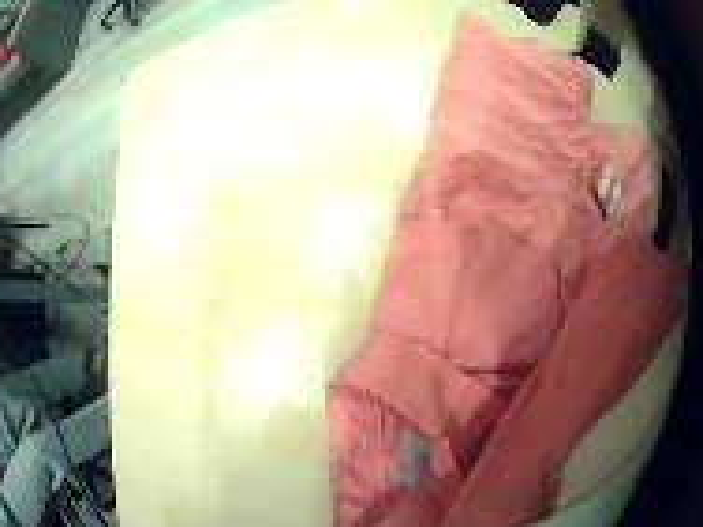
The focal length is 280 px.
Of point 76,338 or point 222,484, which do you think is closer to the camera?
point 222,484

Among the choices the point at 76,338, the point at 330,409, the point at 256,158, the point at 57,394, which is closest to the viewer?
the point at 330,409

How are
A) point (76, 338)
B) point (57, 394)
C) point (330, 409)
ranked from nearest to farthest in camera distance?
point (330, 409) < point (57, 394) < point (76, 338)

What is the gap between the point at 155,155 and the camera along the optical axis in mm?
232

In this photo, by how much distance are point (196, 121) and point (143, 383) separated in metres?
0.279

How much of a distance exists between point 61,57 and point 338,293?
2896mm

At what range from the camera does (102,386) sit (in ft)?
2.845

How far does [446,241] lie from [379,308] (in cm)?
6.3

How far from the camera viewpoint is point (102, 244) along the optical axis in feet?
3.355

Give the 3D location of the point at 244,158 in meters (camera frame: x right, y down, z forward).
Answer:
(-0.086, -0.094, 0.227)

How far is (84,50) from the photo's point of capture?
1208 mm

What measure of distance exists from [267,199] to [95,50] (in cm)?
259.2

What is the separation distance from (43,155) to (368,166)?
2516 mm

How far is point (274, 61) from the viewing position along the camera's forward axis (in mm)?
237

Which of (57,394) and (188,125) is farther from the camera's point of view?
(57,394)

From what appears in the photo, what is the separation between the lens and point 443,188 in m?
0.203

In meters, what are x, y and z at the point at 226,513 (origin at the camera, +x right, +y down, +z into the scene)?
(-0.080, 0.238, 0.194)

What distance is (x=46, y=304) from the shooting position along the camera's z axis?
0.970 metres

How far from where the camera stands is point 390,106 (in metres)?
0.228

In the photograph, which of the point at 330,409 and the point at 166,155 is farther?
the point at 166,155

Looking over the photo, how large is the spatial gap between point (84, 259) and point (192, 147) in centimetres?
145.9

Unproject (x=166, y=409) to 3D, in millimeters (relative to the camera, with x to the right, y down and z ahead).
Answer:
(-155, 144, 204)

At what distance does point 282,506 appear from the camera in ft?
0.644
